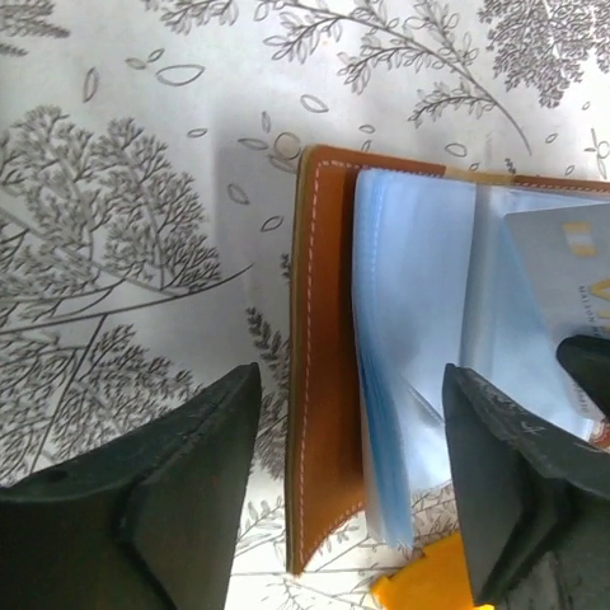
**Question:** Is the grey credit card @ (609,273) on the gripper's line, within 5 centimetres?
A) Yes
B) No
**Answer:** B) No

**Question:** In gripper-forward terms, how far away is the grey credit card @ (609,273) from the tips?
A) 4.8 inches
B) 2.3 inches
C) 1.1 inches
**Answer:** C) 1.1 inches

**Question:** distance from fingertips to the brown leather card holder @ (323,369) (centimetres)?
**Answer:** 1.6 centimetres

